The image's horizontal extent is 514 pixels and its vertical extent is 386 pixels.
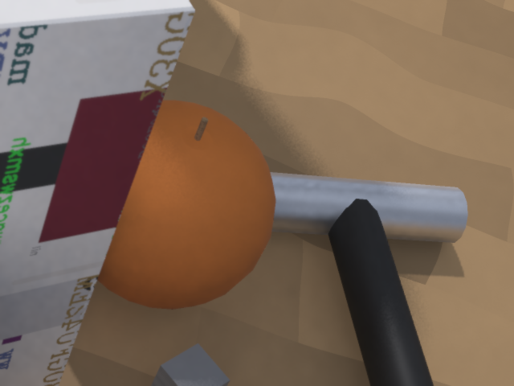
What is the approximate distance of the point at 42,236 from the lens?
0.343 meters

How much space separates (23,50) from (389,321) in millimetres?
240

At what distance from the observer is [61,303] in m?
0.379

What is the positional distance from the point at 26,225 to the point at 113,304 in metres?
0.133

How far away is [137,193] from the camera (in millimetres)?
415

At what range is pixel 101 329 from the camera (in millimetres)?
452

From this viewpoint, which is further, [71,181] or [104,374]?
[104,374]

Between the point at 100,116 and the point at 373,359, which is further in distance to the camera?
the point at 373,359

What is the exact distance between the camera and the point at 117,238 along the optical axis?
1.374ft

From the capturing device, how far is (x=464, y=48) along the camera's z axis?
2.170 ft

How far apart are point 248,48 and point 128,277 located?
0.678ft

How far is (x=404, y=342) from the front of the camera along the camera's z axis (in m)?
0.464

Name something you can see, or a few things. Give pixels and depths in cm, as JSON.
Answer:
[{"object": "hammer", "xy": [369, 256], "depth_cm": 49.1}]

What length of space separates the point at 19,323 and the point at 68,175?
0.074 meters

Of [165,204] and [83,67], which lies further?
[165,204]

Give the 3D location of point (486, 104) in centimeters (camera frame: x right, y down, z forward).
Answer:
(12.7, -4.9, 63.2)

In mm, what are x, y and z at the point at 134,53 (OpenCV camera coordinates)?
(-32, -36, 297)

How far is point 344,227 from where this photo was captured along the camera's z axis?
50.4 centimetres
